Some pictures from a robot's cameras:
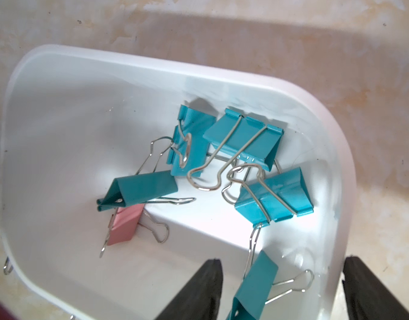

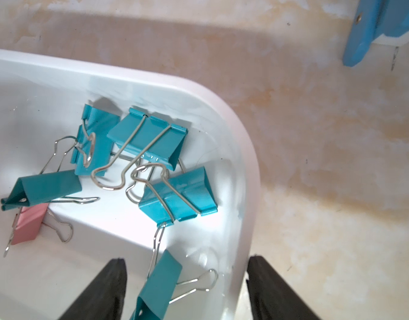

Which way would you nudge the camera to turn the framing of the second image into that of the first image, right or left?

left

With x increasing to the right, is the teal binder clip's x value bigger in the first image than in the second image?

yes

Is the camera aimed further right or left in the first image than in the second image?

left

